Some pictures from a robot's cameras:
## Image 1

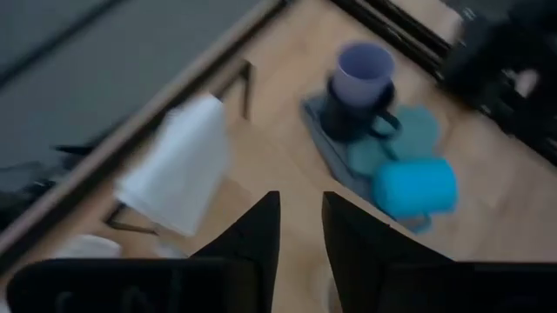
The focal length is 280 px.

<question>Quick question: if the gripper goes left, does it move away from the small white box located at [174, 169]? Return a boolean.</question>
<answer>false</answer>
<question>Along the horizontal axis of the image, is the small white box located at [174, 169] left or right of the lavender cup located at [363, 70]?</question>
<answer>left</answer>
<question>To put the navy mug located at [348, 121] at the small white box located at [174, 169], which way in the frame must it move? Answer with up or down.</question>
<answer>down</answer>
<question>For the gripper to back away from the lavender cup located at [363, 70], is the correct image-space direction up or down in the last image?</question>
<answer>down</answer>
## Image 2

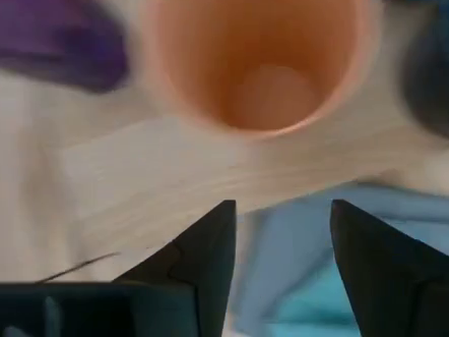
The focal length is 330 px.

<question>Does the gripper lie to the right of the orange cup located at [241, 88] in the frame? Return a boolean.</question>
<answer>true</answer>
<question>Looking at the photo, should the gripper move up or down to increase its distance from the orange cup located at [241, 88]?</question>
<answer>down</answer>
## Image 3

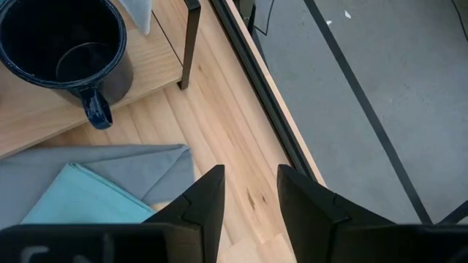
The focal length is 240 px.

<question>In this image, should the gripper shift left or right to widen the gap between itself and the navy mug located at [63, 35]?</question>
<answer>right</answer>
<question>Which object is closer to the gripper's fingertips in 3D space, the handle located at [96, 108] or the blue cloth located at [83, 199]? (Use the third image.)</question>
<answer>the handle</answer>
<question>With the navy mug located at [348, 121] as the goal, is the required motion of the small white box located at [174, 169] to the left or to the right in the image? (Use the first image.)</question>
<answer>right</answer>
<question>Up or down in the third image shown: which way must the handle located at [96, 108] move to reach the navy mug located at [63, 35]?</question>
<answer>up</answer>
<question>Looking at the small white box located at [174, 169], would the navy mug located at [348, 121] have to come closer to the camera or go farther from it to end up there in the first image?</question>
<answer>closer</answer>
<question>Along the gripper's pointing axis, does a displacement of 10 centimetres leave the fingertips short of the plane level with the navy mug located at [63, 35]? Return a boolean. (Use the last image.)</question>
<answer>true</answer>
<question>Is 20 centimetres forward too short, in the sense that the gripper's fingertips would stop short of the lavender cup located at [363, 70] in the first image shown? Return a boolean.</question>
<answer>true</answer>
